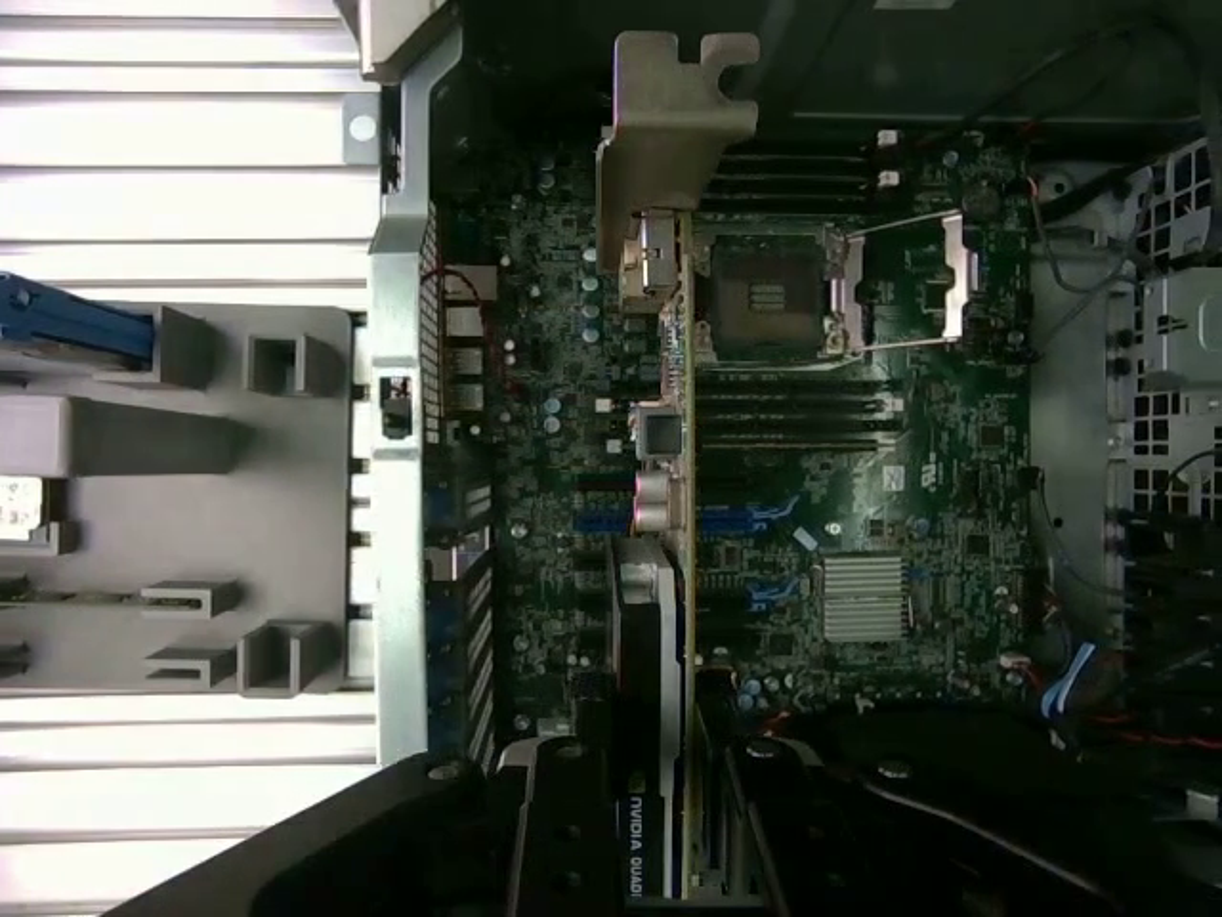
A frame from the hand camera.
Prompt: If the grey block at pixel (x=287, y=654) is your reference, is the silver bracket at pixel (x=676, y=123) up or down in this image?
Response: Up

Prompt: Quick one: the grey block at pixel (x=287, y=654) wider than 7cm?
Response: No

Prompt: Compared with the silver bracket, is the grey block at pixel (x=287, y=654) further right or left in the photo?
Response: Left

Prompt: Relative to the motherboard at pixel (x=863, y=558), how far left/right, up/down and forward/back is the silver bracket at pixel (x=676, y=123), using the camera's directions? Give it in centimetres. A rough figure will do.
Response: Left: 12cm, up: 10cm and back: 27cm

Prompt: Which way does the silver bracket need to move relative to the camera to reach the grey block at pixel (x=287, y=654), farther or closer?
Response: Farther

